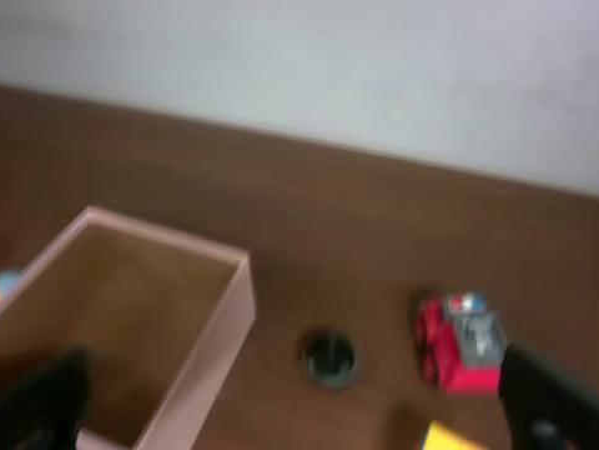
[INFO] the red toy truck L/R of the fingertips: Right
[INFO] approach-axis distance from the jaw tips to the red toy truck: 0.205 meters
